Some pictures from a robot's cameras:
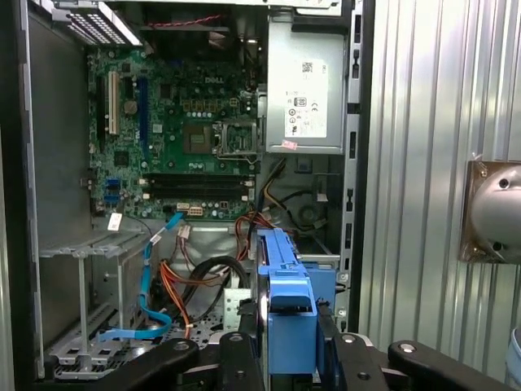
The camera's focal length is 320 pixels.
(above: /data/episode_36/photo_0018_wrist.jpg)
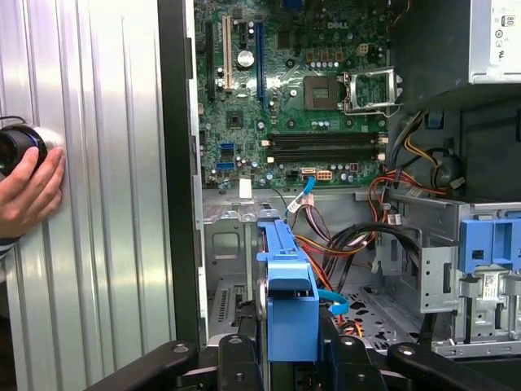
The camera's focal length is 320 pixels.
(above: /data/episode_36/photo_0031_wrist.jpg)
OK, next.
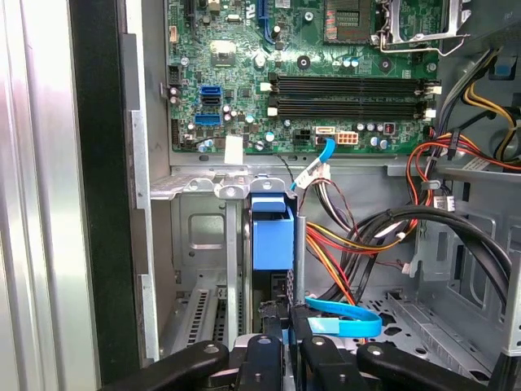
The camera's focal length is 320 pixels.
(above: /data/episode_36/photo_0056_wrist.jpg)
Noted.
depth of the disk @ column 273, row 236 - 6.6 in
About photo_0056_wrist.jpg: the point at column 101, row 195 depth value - 5.6 in
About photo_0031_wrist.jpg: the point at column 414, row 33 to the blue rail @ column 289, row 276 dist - 13.8 in
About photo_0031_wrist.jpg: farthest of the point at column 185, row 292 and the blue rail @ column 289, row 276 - the point at column 185, row 292
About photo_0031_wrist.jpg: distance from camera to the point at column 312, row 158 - 16.1 in
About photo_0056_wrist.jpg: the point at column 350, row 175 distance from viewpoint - 12.6 in
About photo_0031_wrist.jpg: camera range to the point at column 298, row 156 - 16.1 in
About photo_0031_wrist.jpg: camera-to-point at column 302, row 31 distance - 15.7 in
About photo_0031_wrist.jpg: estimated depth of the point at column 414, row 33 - 14.1 in
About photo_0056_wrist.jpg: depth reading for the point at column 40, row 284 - 12.8 in
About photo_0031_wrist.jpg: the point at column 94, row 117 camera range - 16.2 in
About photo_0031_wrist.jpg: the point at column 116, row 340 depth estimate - 17.3 in
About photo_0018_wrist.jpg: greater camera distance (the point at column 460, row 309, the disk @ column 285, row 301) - the point at column 460, row 309
